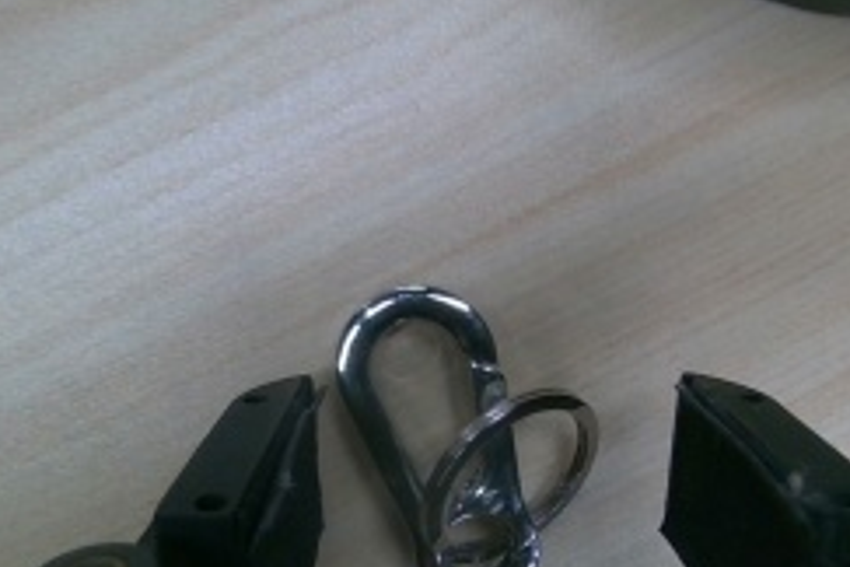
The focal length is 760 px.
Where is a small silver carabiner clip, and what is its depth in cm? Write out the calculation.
Location: (477, 526)
Endpoints: (414, 288), (537, 559)
Apparent size = sqrt((537 - 414)^2 + (559 - 288)^2) = 298 px
Actual size ≈ 4.6 cm
Depth = focal length * actual size / apparent size = 760 * 4.6 / 298 = 11.7 cm
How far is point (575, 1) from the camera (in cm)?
11.1
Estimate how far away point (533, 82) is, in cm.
11.1
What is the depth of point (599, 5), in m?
0.112
